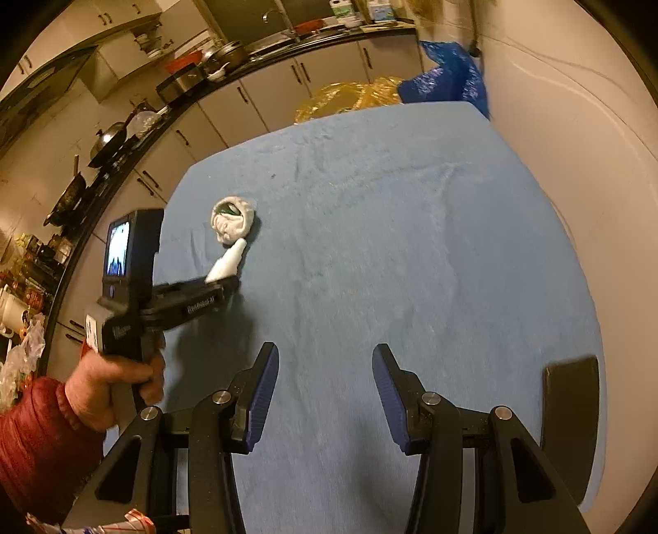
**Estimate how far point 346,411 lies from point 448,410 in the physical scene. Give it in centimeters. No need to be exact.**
It's about 15 cm.

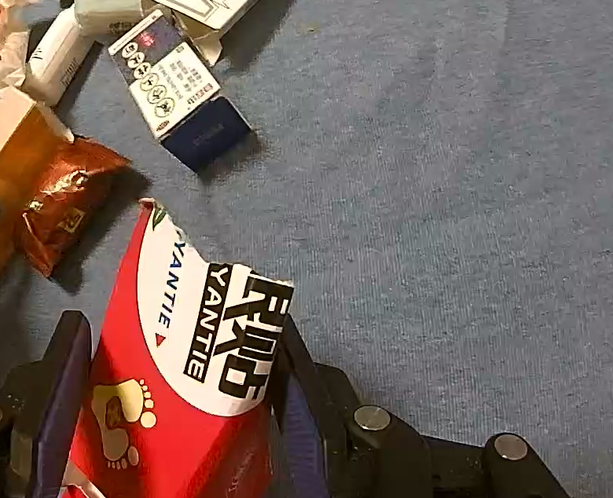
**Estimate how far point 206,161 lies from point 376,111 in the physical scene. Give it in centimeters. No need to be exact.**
It's about 8 cm.

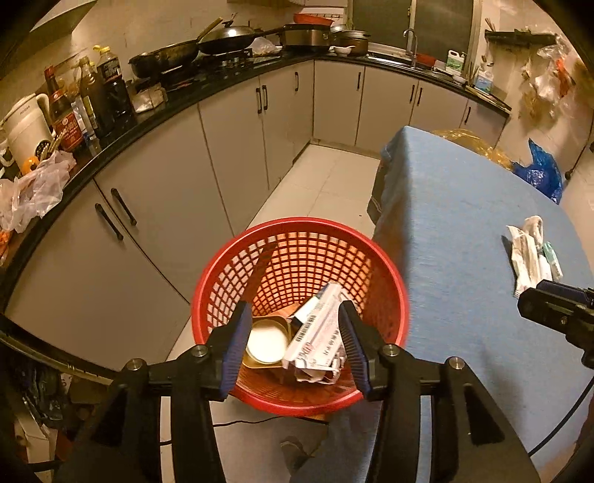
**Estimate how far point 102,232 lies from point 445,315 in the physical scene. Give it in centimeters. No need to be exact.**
It's about 67 cm.

